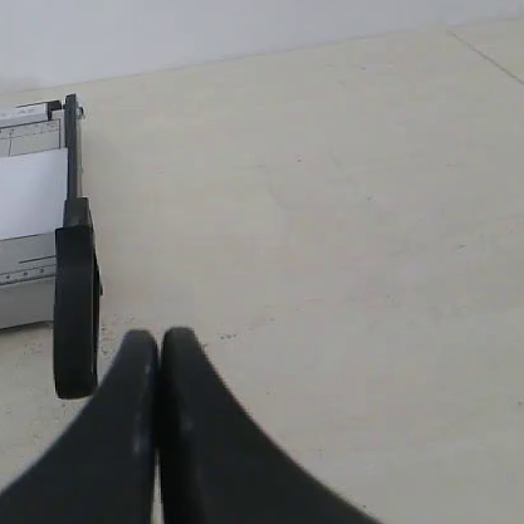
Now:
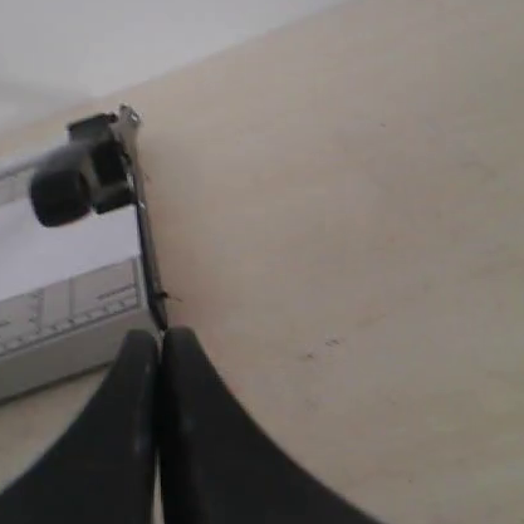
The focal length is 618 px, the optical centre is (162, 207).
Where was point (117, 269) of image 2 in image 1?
[41, 239]
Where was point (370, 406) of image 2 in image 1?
[247, 389]
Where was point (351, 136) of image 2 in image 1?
[271, 162]
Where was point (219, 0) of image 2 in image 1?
[175, 19]
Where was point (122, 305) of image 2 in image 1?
[41, 272]
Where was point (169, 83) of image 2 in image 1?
[115, 85]
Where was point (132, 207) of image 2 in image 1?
[64, 188]
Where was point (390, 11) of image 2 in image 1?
[323, 63]
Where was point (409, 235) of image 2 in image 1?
[305, 254]
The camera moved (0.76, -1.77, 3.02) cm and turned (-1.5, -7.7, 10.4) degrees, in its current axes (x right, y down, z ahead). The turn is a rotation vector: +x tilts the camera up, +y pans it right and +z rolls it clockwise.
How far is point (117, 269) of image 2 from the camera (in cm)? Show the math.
In image 1: (41, 239)
Lens distortion: small
Corrected for the turn = (41, 239) rotated by (1.5, 7.7, -10.4) degrees = (131, 236)
Shift in y = 236 - 269 = -33 px
Pixels from centre = 236 - 207 = 29 px
Depth = (focal length * move down - pixels from centre * move ahead) / shift = (618 * (-1.77) - 29 * 3.02) / (-33) = (-1093.86 - 87.58) / (-33) = -1181.44 / (-33) = 35.8 cm
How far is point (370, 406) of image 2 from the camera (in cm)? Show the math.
In image 1: (247, 389)
Lens distortion: small
Corrected for the turn = (247, 389) rotated by (1.5, 7.7, -10.4) degrees = (364, 351)
Shift in y = 351 - 406 = -55 px
Pixels from centre = 351 - 207 = 144 px
Depth = (focal length * move down - pixels from centre * move ahead) / shift = (618 * (-1.77) - 144 * 3.02) / (-55) = (-1093.86 - 434.88) / (-55) = -1528.74 / (-55) = 27.8 cm
